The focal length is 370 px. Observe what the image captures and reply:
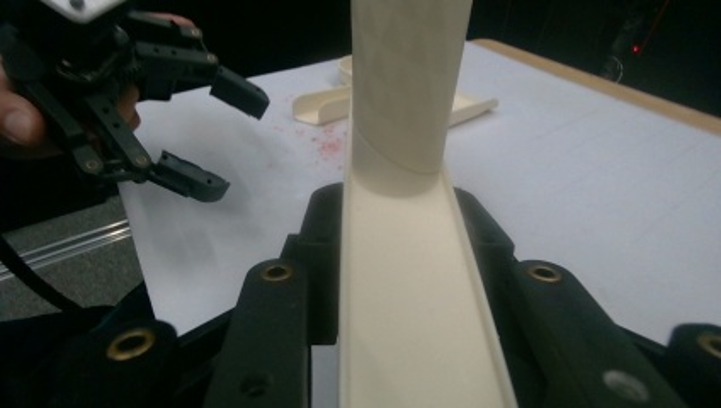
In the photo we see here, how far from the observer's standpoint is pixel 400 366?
6.2cm

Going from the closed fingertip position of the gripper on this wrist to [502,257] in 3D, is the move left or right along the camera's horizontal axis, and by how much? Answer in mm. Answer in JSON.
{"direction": "right", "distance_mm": 23}

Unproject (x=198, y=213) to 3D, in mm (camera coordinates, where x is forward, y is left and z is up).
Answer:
(263, 115, -7)

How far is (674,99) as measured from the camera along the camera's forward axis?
4.747ft

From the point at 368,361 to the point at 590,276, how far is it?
0.214 metres

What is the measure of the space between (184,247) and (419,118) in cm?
20.5

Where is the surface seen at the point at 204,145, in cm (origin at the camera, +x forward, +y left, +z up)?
(33.0, 13.9, 5.2)

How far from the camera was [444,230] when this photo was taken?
85 mm

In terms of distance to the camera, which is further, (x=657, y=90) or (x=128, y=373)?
(x=657, y=90)

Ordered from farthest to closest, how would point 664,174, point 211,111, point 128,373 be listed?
point 211,111 → point 664,174 → point 128,373

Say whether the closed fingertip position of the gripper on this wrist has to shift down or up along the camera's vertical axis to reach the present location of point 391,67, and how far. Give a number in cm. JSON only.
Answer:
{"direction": "up", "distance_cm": 3.5}

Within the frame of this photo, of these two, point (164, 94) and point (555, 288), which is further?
point (164, 94)

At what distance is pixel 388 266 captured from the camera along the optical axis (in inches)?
3.07

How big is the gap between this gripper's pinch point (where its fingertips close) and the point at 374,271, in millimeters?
36

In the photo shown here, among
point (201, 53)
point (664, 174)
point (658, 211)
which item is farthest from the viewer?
point (664, 174)

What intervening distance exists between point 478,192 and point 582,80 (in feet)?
1.083

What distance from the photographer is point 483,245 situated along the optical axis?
8.3 centimetres

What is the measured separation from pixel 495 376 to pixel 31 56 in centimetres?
24.7

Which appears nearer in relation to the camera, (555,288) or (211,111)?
(555,288)

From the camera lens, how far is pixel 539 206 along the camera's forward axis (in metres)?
0.273

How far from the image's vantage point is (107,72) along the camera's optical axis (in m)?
0.206

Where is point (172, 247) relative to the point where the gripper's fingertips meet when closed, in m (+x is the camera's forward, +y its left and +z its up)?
(0.126, 0.130, -0.022)

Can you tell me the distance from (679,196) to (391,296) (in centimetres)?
32.3

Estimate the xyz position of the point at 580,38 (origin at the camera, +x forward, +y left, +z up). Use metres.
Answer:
(1.401, -0.844, 0.633)

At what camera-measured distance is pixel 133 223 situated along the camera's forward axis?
0.255 m

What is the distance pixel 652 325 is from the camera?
0.200 m

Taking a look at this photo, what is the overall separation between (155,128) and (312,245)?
33.6 cm
